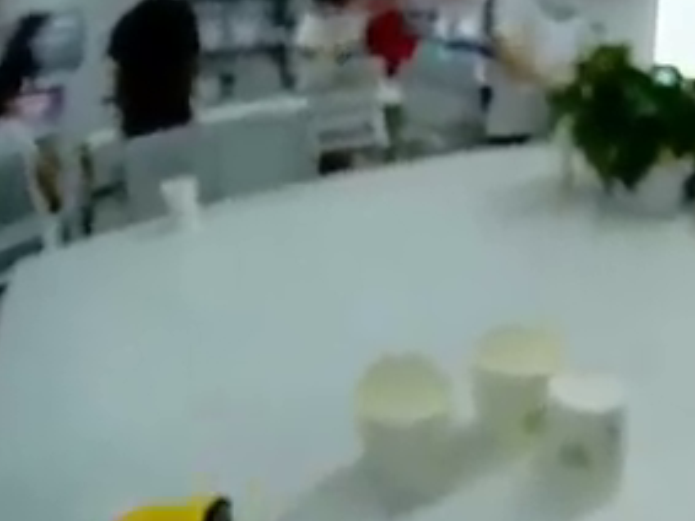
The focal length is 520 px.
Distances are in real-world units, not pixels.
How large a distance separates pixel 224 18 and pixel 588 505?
16.770 ft

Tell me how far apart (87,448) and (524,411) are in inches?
14.86

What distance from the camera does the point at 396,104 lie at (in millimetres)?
3000

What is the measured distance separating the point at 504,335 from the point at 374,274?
0.336 m

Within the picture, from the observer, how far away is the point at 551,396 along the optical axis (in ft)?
0.949

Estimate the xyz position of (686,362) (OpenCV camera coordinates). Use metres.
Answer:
(0.316, 0.098, 0.413)

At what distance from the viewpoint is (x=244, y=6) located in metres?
4.604

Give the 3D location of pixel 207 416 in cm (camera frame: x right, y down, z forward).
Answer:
(-13.1, 13.3, 44.2)

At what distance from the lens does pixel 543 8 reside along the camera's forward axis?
1.481 meters

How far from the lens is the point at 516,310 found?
1.808 feet

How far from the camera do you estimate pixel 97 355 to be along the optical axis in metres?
0.562

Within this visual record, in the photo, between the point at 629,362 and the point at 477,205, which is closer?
the point at 629,362

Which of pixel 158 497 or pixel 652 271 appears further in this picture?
pixel 652 271

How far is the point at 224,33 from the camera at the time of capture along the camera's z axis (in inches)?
181.03

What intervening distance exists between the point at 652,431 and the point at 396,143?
2.802m

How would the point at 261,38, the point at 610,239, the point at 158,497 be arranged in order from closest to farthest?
the point at 158,497
the point at 610,239
the point at 261,38

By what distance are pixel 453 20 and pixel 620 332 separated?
5.496 metres

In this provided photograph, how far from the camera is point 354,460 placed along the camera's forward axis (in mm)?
374

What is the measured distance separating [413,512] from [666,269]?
505 mm

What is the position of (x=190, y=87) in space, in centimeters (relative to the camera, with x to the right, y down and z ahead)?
(-79.4, -80.0, 233.8)

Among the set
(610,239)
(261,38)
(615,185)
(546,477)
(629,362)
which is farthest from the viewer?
(261,38)

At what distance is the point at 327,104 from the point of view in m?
2.951

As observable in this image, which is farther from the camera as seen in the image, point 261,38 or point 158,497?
point 261,38
